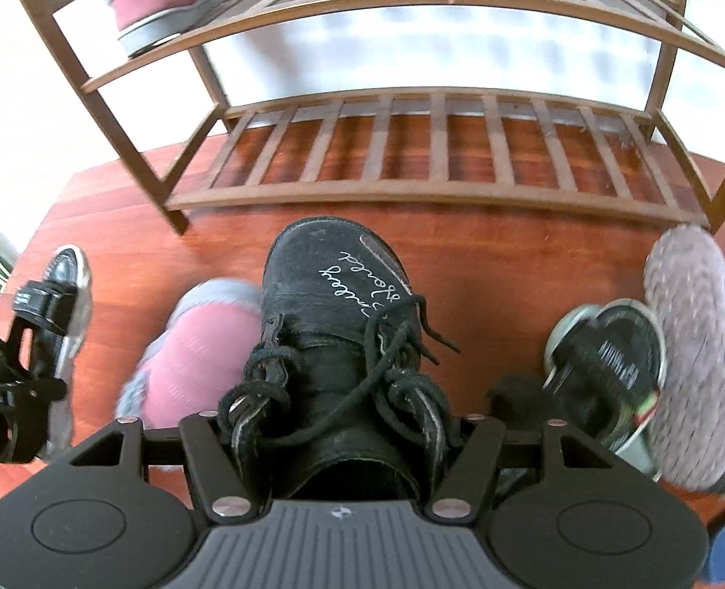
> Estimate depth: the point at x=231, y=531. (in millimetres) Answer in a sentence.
I'd estimate 46 mm.
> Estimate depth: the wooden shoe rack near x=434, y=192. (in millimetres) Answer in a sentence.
I'd estimate 357 mm.
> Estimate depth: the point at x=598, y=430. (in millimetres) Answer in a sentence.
I'd estimate 184 mm.
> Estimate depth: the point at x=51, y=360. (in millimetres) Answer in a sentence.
I'd estimate 236 mm.
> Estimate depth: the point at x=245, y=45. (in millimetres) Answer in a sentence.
I'd estimate 439 mm.
